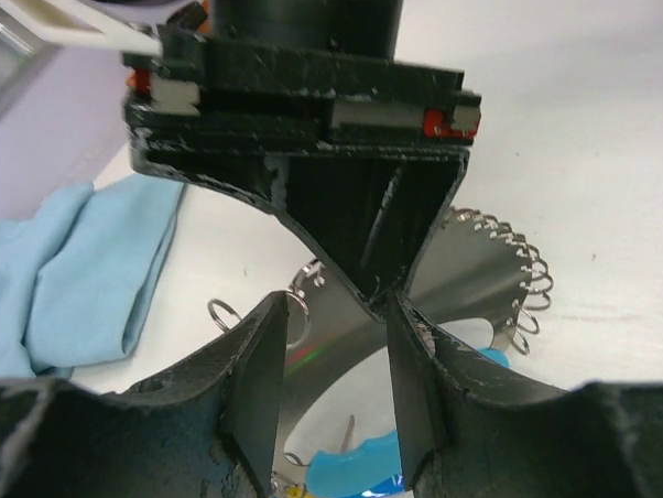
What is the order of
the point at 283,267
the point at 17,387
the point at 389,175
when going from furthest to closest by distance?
the point at 283,267 → the point at 389,175 → the point at 17,387

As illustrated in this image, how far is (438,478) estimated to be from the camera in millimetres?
72

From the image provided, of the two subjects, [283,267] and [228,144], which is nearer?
[228,144]

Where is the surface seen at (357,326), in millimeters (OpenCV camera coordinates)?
(11, 33, 182)

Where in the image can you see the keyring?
(468,271)

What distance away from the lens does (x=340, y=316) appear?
178mm

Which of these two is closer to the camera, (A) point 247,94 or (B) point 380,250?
(A) point 247,94

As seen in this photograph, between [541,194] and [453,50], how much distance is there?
0.22 metres

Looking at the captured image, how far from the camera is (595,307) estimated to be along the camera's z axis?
9.30 inches

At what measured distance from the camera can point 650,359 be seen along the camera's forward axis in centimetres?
21.1

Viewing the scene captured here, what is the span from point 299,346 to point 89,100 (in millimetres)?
650

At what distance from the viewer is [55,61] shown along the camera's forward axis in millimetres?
609

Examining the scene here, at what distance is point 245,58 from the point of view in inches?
3.74

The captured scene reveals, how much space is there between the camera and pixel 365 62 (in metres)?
0.10

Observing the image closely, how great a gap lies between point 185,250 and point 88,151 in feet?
1.15

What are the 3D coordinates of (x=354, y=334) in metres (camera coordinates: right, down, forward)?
(0.010, 0.036, 0.183)

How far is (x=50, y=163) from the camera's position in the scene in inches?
24.33

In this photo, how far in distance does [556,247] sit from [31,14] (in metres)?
0.28
